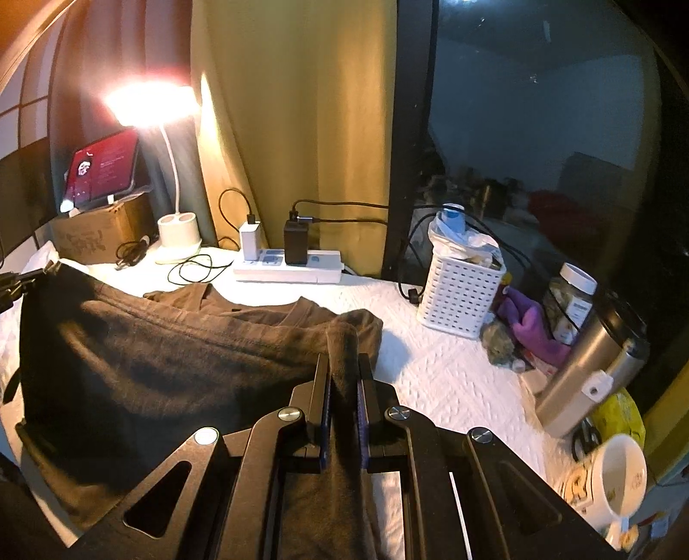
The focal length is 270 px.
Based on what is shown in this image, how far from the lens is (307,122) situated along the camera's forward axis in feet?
1.09

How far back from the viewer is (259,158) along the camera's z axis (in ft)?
1.22

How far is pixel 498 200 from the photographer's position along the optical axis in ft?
1.64

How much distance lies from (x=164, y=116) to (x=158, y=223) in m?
0.23

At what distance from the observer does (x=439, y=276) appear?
0.32m

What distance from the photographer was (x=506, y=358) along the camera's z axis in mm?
294

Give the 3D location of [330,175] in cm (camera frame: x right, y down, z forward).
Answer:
(-1.8, -18.1, 37.2)

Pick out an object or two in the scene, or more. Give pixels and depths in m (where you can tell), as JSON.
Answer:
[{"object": "white quilted bed cover", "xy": [451, 370], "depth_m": 0.301}, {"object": "power strip", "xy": [289, 267], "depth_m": 0.425}, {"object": "mug", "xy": [611, 477]}, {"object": "dark window", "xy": [538, 129]}]

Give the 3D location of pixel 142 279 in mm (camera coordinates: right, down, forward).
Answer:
(-381, -30, 402)

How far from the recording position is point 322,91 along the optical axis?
0.935 feet

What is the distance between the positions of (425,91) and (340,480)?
0.42 m

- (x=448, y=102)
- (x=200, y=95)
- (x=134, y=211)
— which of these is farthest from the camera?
(x=134, y=211)

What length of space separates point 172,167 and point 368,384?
541 millimetres

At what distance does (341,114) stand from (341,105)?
13 millimetres

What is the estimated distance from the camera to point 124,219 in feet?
1.33

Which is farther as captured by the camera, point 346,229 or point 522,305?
point 346,229

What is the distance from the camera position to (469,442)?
6.0cm

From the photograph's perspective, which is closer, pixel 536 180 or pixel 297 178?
pixel 297 178
